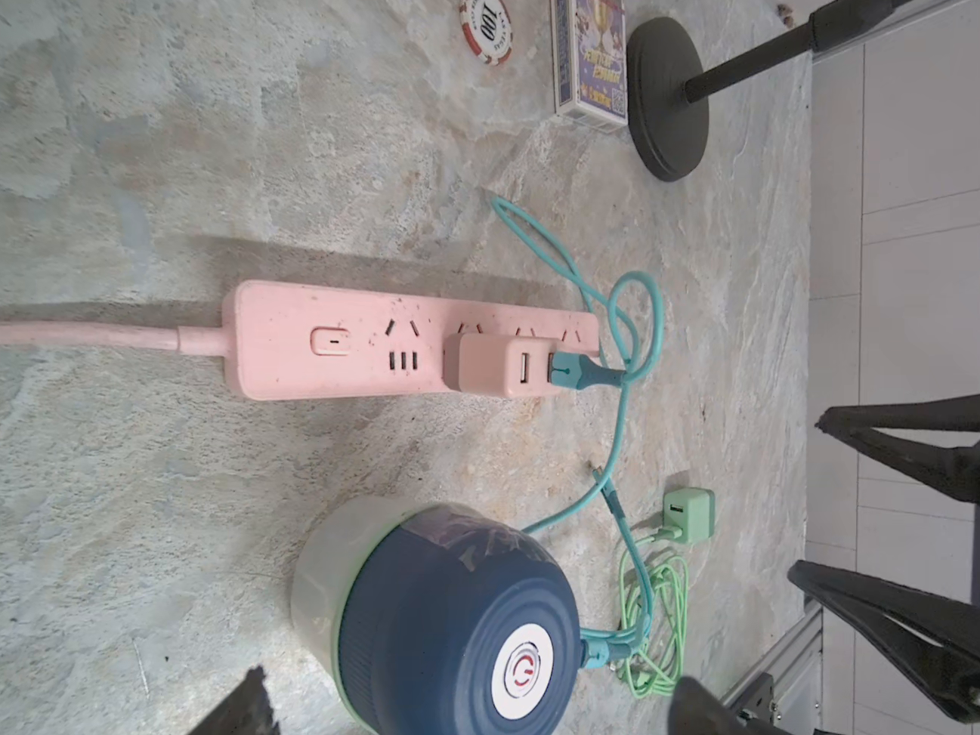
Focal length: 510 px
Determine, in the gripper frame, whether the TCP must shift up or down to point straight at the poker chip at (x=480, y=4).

Shift up.

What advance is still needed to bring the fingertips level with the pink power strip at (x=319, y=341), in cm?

Roughly 13.3 centimeters ahead of the tips.

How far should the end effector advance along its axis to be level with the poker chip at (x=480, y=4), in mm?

About 292 millimeters, forward only.

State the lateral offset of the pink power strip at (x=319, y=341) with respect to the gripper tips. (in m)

Best guess: 0.062 meters left.

